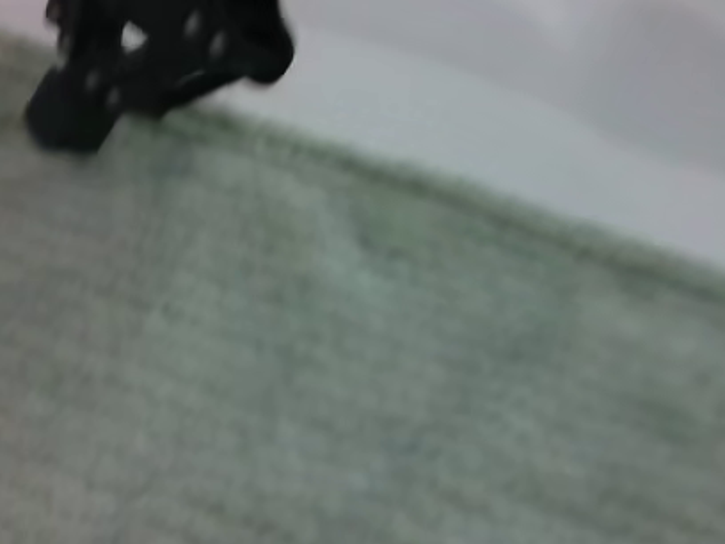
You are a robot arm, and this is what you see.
how far away is the towel near (336,454) from the camera in this shot
(in centimeters) Round it. Leave out the unit.
=> 31
What depth would a depth sensor at the camera report for the surface at (182,216)? (in centimeters) Round it. Leave out the unit.
=> 35
From the camera, how far is the surface at (553,475)? (in centimeters) Round it. Leave out the unit.
=> 32
Can you tell how far the surface at (246,118) is from the camera? (in centimeters) Round it. Leave out the unit.
=> 37
Need depth of the surface at (22,93) from the camera. (in centimeters) Round it. Leave out the unit.
=> 36
Compute the depth of the surface at (185,173) in camera coordinates. (in centimeters) Round it. Leave out the unit.
=> 36
Can you tell if the surface at (596,66) is more than 20 centimetres away from the camera? Yes or no?
=> yes
